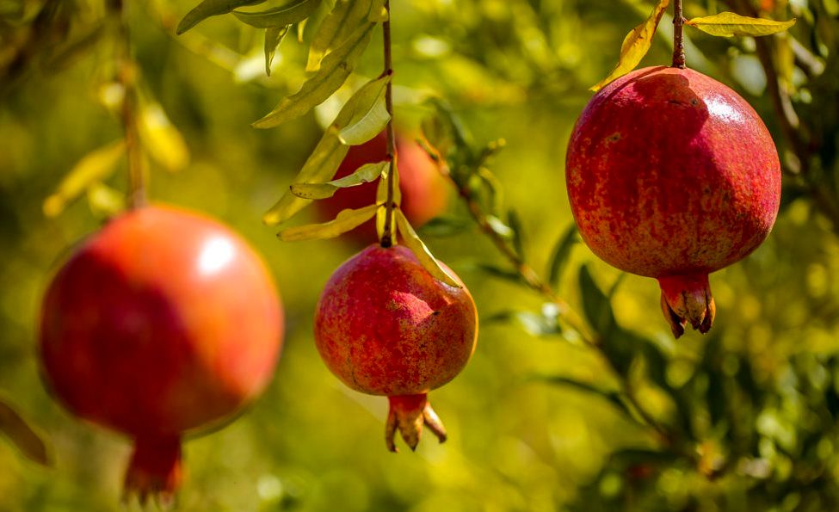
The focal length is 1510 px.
Who is nearer to the camera, the leaf with visible midrib at <324, 153> or the red pomegranate at <159, 333>? Answer: Closer: the leaf with visible midrib
What is the distance between the camera and the spot at <694, 131>? A rough figure will do. Answer: It's about 38cm away.
Find the distance between the spot at <122, 397> and the camera. A rough figure will do. Answer: Estimated at 58cm.
